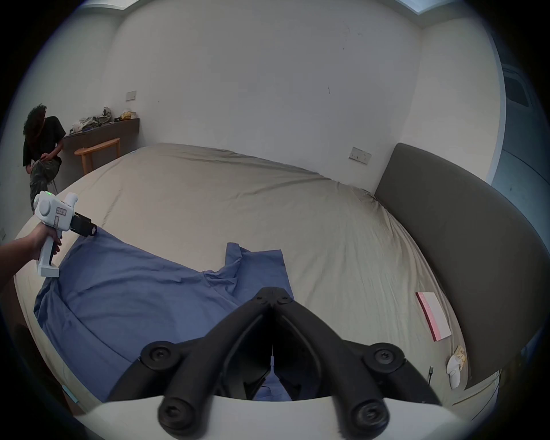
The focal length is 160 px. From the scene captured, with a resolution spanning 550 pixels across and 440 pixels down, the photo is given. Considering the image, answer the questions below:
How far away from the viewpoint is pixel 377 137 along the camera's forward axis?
991 mm

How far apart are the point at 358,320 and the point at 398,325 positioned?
0.148 meters

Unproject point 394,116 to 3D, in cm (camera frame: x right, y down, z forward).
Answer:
(92.2, -80.3, 86.4)

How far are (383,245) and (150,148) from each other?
65.50 inches

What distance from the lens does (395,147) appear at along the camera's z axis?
0.974m

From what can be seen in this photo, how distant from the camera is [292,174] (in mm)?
1050

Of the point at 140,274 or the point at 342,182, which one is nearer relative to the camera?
the point at 140,274

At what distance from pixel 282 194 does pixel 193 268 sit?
1.751 ft

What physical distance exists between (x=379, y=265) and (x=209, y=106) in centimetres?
143.5

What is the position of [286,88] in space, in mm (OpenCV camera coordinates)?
(74, -908, 884)

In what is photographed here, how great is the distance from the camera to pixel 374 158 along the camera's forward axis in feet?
3.554

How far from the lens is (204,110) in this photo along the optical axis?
99.1 centimetres

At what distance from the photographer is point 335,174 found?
1205 millimetres

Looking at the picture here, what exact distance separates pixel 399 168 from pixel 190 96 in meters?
1.670

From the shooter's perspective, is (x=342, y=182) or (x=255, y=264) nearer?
(x=255, y=264)

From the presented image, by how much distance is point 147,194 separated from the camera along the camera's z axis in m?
0.507

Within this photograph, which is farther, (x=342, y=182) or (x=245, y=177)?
(x=342, y=182)

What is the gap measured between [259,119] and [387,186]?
1.074 m

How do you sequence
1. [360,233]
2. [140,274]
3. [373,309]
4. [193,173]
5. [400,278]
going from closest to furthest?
[140,274] → [373,309] → [400,278] → [360,233] → [193,173]

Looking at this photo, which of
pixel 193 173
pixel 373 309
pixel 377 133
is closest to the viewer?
pixel 373 309

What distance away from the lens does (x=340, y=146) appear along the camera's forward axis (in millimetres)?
1078

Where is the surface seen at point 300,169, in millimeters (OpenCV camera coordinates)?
(185, -376, 1153)

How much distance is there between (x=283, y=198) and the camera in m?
0.721
